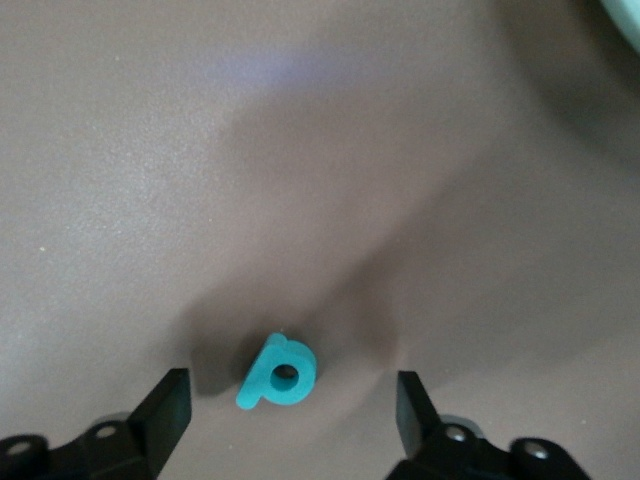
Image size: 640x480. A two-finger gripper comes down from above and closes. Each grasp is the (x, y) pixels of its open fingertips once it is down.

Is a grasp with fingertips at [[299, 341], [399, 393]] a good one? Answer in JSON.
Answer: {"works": false, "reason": "finger_hits_object"}

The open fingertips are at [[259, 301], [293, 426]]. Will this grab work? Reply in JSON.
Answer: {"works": true}

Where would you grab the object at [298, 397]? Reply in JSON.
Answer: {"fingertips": [[226, 350], [331, 399]]}

